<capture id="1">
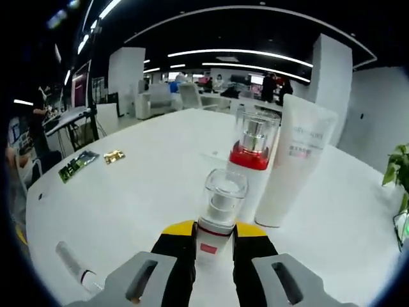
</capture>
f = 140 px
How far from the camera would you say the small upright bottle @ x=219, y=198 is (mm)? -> 84 mm.
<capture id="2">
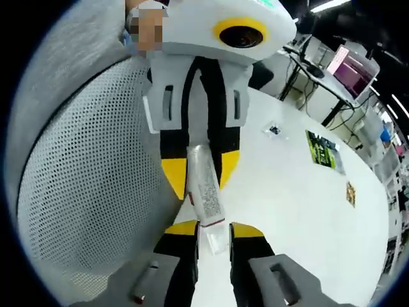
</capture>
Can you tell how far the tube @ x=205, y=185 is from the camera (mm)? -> 123 mm.
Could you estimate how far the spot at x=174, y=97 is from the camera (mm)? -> 87 mm.
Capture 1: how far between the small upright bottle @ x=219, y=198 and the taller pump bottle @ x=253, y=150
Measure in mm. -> 57 mm.
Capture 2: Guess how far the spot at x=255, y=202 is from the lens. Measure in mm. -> 191 mm.
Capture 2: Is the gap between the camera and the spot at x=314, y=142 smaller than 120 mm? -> No.
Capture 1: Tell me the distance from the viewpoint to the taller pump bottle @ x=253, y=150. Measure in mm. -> 117 mm.
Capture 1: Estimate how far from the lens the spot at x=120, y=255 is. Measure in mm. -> 119 mm.
